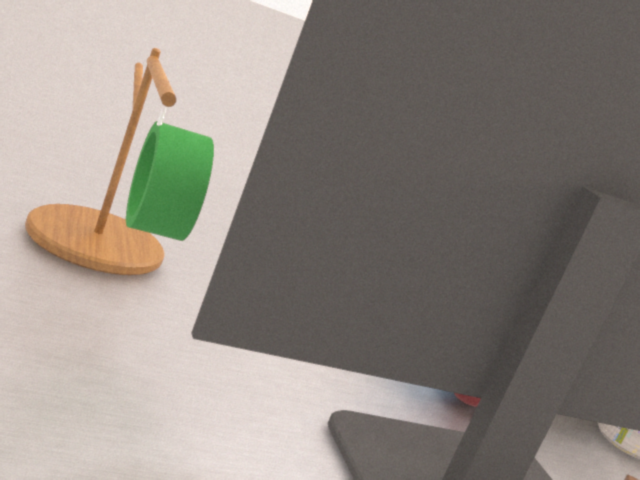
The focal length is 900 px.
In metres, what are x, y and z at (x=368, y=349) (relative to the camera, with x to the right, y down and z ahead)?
(0.037, 0.083, 0.681)

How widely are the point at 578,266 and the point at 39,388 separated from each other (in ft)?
1.36

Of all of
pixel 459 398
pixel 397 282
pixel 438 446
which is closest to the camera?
pixel 397 282

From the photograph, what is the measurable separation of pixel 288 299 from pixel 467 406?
367mm

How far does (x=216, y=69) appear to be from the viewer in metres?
2.41

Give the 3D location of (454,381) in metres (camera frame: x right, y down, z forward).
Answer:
(0.107, 0.113, 0.716)

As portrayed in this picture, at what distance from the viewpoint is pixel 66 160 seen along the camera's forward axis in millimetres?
1208

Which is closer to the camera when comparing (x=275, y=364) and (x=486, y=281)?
(x=486, y=281)

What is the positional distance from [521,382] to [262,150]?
27.9 centimetres

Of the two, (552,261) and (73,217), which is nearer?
(552,261)

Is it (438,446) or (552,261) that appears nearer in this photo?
(552,261)

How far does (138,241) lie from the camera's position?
98.9 cm

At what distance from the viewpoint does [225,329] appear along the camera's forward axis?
0.64 meters

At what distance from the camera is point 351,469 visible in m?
0.72

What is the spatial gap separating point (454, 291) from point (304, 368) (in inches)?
9.61

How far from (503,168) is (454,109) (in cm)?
6.3

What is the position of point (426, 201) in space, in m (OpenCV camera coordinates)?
(0.077, -0.028, 0.645)

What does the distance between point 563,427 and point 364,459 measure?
33.8 cm

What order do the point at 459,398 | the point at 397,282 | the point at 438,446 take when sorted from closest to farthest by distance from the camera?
the point at 397,282, the point at 438,446, the point at 459,398

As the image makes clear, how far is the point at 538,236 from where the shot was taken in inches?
26.91

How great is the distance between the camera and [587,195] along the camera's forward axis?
2.189ft

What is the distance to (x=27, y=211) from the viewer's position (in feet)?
3.25

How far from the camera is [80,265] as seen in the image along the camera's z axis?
905 millimetres
